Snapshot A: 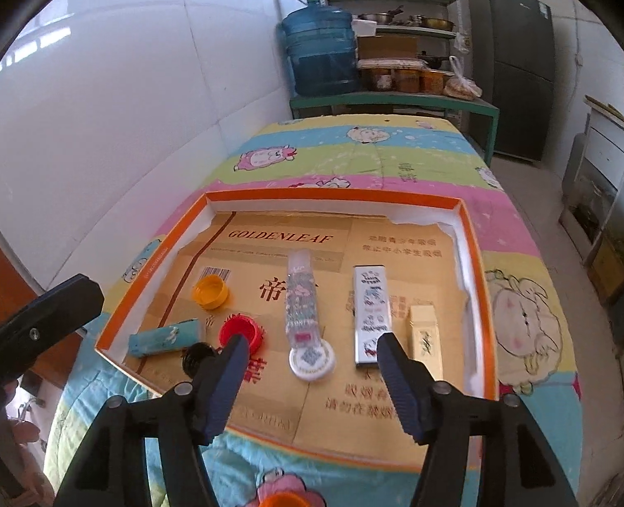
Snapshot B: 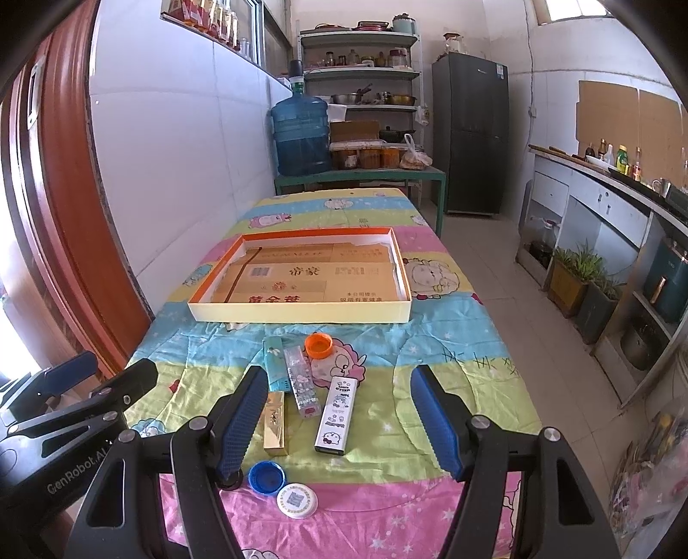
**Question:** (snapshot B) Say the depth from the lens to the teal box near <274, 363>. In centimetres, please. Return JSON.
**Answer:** {"estimate_cm": 27.0}

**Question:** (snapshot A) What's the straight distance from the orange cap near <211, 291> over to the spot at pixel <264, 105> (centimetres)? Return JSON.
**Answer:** {"estimate_cm": 66.7}

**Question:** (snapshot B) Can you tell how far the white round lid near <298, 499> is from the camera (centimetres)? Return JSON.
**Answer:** {"estimate_cm": 15.6}

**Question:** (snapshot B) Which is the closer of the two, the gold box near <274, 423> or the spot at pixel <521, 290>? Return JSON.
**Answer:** {"estimate": "gold box near <274, 423>"}

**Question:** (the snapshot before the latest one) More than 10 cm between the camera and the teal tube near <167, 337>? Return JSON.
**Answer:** {"estimate": true}

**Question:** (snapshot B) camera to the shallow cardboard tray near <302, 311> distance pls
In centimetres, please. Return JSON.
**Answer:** {"estimate_cm": 32.0}

